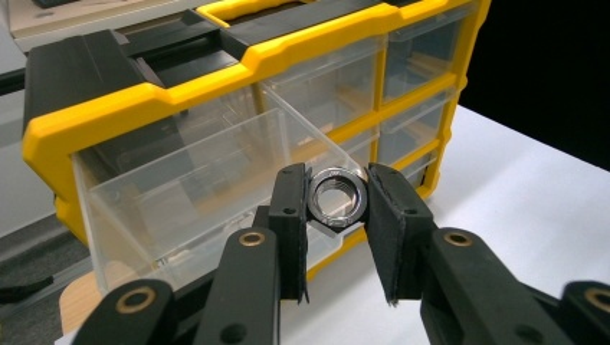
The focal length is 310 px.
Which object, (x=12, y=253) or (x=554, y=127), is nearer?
(x=554, y=127)

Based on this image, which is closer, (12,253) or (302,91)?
(302,91)

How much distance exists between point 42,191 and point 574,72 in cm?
188.8

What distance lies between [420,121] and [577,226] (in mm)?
293

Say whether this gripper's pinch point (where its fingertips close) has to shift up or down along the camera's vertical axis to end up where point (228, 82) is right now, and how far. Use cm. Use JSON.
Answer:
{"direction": "up", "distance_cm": 6.3}

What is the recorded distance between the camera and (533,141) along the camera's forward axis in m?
0.58

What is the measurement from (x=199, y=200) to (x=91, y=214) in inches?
2.36

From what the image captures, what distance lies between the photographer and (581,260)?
40.5 centimetres

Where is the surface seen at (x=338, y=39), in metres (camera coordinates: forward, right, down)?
(0.229, 0.024, -0.098)

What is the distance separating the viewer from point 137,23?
3.566 ft

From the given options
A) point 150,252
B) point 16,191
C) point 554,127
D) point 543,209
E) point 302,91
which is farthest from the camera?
point 16,191

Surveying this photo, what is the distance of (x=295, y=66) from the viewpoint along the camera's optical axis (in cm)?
22.2

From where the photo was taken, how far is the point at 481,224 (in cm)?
45.7

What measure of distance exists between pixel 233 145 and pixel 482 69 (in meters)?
1.16

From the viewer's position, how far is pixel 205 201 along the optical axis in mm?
196

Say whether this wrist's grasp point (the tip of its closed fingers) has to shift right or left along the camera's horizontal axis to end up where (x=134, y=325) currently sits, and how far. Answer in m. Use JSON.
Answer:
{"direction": "left", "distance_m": 0.038}

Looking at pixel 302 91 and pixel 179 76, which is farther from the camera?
pixel 302 91

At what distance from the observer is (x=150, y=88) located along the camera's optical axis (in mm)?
174

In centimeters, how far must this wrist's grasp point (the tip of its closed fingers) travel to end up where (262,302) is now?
6.5

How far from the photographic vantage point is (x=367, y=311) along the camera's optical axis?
0.38 metres

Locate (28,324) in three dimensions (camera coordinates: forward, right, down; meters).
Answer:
(1.096, -0.981, 0.535)

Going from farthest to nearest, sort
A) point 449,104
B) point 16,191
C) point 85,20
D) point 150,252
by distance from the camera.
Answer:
1. point 16,191
2. point 85,20
3. point 449,104
4. point 150,252

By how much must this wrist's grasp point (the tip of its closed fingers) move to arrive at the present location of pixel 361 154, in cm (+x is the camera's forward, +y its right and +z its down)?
(22.8, 5.1, -2.7)

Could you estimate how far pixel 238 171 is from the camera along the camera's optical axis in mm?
198

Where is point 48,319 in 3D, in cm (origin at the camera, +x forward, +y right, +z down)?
(110.3, -91.8, 52.4)

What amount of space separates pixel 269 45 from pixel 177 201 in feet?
0.38

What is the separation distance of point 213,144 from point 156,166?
0.03 m
